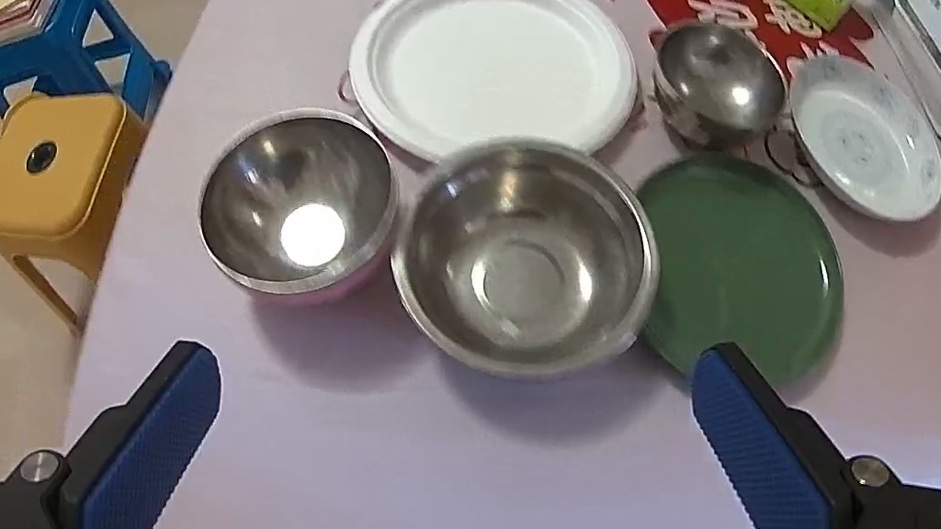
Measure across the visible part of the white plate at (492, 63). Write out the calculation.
Physical span ≈ 23.5 cm
Edge pixels: (348, 71), (632, 53)
Span in pixels = √((632 - 348)² + (71 - 53)²) = 285 px
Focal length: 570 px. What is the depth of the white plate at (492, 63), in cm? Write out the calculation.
Distance = focal length · physical span / span in pixels = 570 · 23.5 / 285 = 47.0 cm
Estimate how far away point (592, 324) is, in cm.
33.1
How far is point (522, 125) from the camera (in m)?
0.43
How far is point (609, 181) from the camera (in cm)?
34.5
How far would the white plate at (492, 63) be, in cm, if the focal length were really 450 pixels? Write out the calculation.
Distance = focal length · physical span / span in pixels = 450 · 23.5 / 285 = 37.1 cm
